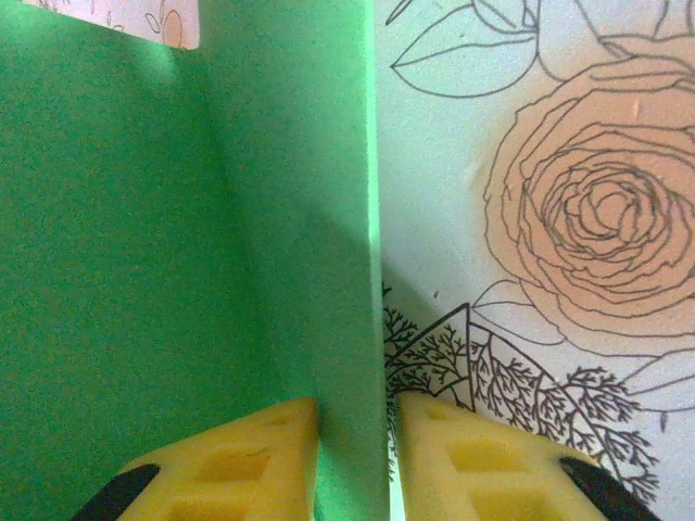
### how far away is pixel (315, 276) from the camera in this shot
approx. 8.4 cm

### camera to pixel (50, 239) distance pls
approx. 8.3 cm

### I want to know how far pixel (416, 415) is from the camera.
approx. 8.0 cm

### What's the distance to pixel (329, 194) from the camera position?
approx. 7.6 cm

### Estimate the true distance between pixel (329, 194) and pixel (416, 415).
approx. 4.5 cm

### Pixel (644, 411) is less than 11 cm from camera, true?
yes

